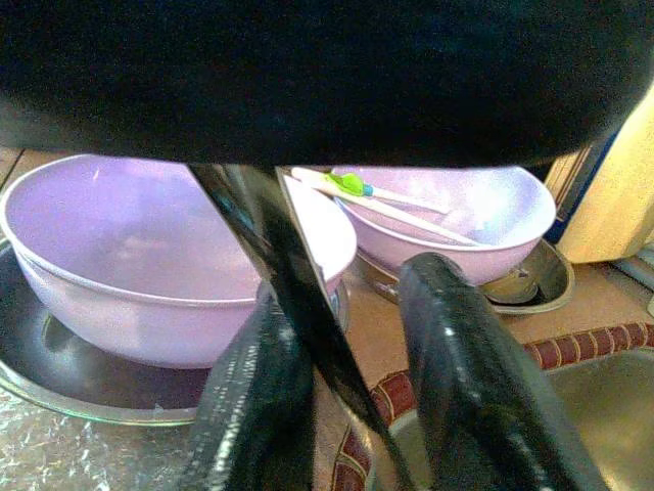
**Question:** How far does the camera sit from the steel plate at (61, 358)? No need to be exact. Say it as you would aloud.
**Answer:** Seven inches.

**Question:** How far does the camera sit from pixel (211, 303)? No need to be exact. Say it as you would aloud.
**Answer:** Five inches.

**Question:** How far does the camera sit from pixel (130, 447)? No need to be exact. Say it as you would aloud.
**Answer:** Six inches.

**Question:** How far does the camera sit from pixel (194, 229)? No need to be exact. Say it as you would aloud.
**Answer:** Nine inches.

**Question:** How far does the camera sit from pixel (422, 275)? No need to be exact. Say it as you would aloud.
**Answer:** Three inches.

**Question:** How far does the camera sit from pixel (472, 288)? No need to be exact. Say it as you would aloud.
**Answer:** Three inches.

